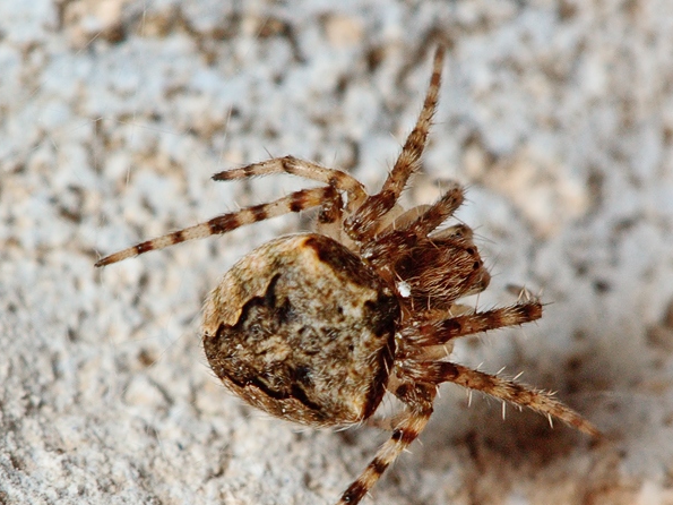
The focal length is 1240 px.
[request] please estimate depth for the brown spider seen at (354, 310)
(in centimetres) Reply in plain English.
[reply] Estimated at 3.7 cm.
